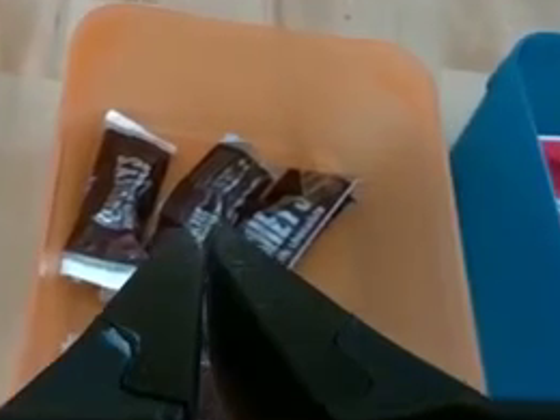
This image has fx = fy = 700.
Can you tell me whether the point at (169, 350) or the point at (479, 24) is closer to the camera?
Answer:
The point at (169, 350).
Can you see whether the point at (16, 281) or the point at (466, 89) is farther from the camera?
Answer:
The point at (466, 89) is the farther one.
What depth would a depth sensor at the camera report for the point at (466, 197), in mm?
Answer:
About 302 mm.
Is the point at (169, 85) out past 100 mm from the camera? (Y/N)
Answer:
Y.
